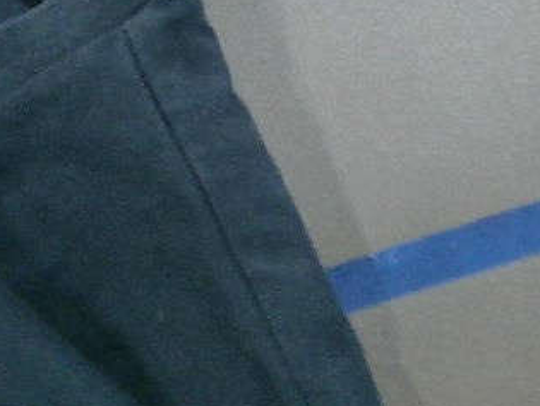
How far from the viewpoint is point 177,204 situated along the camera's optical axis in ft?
0.52

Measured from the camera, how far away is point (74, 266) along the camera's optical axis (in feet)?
0.54

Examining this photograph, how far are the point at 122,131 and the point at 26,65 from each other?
0.03m

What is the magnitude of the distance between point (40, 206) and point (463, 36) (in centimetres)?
9.5

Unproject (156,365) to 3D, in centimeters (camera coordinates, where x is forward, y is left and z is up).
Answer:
(16.0, 2.2, -3.2)

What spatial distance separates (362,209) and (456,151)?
0.02m

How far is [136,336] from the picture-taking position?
16.1cm

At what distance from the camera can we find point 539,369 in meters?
0.16

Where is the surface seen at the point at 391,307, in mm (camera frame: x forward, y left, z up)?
(161, -24, -21)

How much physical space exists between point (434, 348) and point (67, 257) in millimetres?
76

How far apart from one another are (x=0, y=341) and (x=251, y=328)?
50 millimetres

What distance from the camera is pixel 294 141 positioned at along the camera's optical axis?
168mm

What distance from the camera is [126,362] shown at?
161 millimetres

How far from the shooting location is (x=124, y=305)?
0.531 ft

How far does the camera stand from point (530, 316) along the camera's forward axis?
15.7 centimetres

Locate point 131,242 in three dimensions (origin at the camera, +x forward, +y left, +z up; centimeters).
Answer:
(16.1, 2.8, -0.8)

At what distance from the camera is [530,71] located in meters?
0.16
